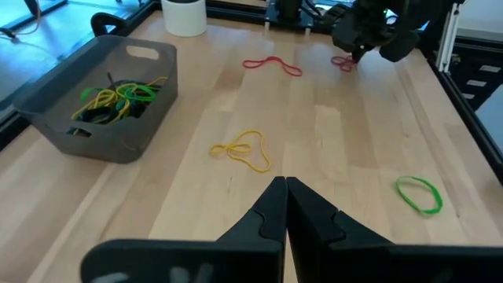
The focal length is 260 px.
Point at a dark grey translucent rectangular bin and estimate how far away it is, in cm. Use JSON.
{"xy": [137, 60], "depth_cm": 43.9}
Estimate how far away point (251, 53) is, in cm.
57.2
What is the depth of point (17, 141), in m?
0.353
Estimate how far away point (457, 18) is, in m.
0.581
